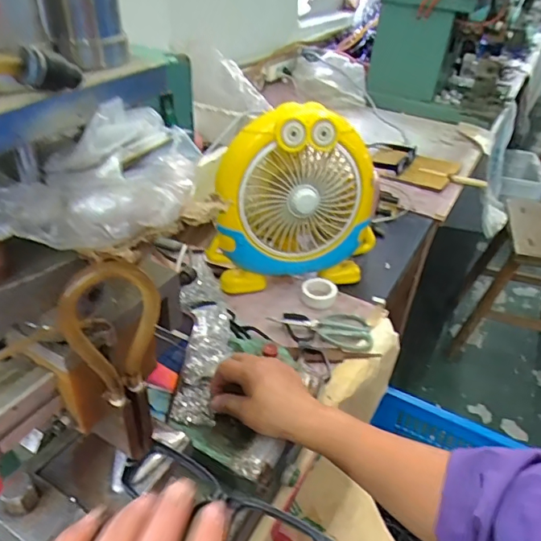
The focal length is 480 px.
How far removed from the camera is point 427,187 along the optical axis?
114.3 centimetres

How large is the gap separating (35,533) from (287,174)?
0.529 m

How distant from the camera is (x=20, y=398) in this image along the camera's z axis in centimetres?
24.4

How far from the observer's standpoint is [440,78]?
5.602ft

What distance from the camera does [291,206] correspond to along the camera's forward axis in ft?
2.286

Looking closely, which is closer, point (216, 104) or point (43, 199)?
point (43, 199)

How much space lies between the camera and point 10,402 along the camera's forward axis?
9.49 inches

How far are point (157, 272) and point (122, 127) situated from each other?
0.387 ft

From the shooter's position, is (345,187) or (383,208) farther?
(383,208)

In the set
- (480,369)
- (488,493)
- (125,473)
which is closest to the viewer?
(125,473)

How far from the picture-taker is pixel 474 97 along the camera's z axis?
5.195 ft

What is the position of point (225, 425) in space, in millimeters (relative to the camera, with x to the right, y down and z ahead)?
(-46, 160, 497)

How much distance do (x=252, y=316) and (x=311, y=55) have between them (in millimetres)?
1380

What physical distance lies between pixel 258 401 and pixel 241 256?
12.74 inches

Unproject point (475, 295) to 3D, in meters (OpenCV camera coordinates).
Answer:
(0.920, 0.114, 2.156)

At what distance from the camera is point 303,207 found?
2.304 ft

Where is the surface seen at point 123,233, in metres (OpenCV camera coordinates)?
(-0.065, -0.017, 0.212)

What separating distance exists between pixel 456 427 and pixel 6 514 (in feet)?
3.083

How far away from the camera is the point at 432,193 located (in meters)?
1.121

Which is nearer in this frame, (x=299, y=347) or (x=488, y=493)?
(x=488, y=493)

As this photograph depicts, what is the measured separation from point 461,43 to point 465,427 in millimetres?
1191

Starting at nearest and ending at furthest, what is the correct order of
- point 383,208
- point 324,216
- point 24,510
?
point 24,510, point 324,216, point 383,208

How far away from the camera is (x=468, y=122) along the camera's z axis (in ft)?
5.110
